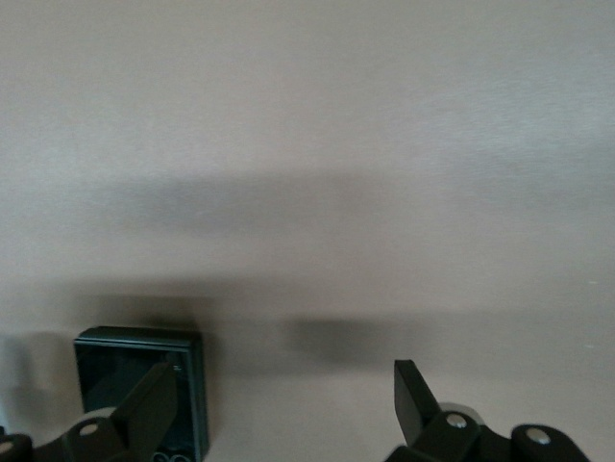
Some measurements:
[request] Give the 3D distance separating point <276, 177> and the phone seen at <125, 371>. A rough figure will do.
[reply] 137 millimetres
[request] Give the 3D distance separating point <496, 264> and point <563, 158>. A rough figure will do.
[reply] 56 millimetres
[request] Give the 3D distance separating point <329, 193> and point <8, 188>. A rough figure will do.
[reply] 190 millimetres
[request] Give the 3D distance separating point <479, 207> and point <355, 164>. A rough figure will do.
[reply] 63 millimetres
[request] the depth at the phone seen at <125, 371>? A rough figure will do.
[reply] 206 millimetres
